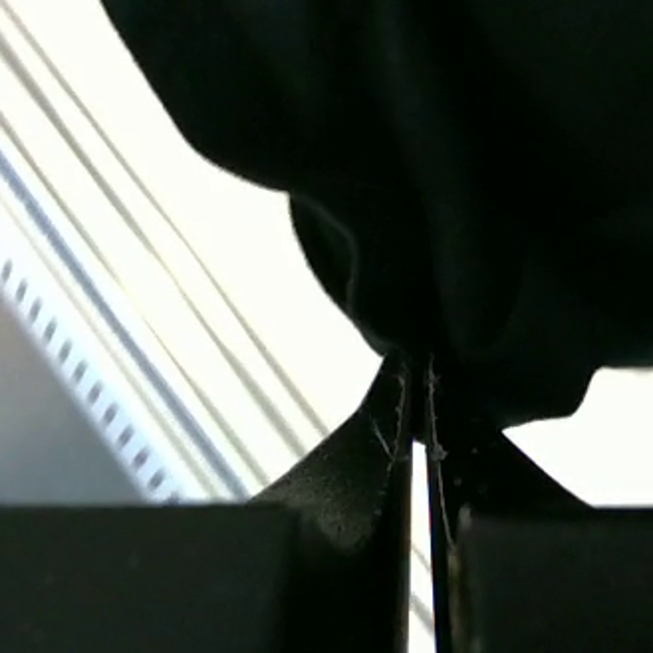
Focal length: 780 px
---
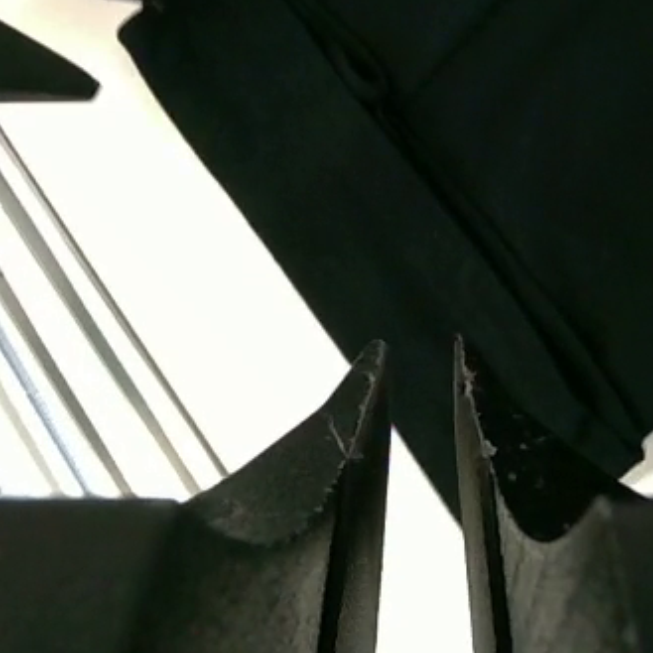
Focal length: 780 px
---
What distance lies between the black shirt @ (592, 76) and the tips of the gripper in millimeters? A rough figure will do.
146 mm
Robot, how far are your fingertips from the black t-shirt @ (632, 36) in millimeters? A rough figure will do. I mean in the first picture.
74 mm
